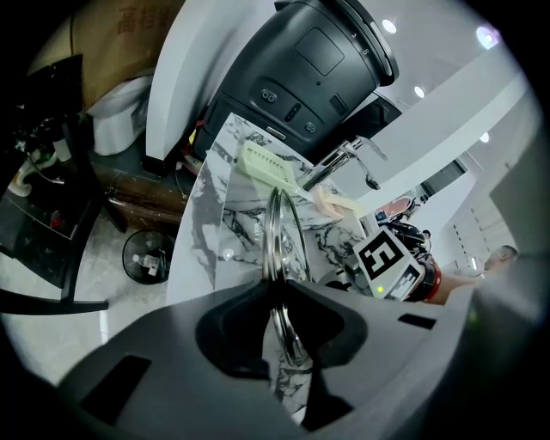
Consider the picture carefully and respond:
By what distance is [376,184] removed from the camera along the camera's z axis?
0.17 metres

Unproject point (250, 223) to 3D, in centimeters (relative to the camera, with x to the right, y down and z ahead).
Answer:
(-6.5, 1.3, 33.1)

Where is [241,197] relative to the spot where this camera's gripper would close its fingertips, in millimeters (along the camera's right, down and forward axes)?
(-84, -101, 166)

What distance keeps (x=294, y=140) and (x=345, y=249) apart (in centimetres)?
51.6

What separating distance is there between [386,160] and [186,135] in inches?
36.79

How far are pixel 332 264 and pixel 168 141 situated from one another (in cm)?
83.9

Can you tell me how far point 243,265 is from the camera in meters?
0.26

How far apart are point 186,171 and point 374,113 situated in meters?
1.17

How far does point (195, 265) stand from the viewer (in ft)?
0.24

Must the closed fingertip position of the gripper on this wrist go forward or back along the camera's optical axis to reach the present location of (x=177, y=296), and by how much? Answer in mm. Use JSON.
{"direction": "back", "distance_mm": 52}

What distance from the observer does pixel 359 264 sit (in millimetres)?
160

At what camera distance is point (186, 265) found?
0.07 m

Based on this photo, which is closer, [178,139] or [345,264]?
[345,264]

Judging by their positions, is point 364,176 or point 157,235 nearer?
point 364,176

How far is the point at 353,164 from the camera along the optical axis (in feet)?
1.76

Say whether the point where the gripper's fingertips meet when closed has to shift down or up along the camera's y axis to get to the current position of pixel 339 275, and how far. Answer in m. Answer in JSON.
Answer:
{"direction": "down", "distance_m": 0.045}

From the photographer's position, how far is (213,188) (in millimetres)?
109

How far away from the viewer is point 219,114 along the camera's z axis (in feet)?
1.36

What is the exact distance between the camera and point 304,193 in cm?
30.8

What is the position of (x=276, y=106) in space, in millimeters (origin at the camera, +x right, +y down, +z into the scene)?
(2, -433, 405)

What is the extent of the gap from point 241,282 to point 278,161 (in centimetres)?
27.2

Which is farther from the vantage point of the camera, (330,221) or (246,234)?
(330,221)

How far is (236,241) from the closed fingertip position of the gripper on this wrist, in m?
0.20

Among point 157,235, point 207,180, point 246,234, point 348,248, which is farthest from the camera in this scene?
point 157,235

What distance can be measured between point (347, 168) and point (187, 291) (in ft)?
2.30

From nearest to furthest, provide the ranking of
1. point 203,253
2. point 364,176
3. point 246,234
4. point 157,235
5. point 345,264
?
point 203,253 < point 345,264 < point 246,234 < point 364,176 < point 157,235

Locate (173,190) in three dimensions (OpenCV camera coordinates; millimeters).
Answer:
(-510, -142, 540)
